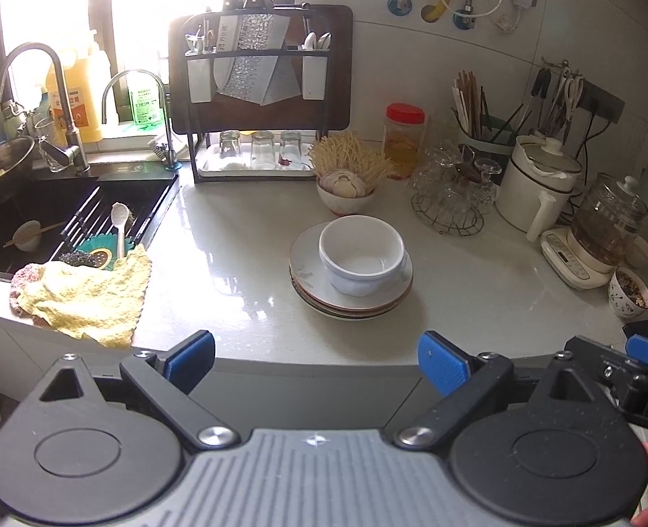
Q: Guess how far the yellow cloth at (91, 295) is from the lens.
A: 46.3cm from the camera.
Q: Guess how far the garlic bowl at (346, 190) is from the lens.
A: 59.8cm from the camera.
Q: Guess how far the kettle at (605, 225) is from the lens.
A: 52.0cm from the camera.
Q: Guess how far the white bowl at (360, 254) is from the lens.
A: 52.9cm from the camera.
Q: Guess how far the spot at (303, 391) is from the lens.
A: 48.5cm from the camera.
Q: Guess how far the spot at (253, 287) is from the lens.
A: 51.9cm from the camera.
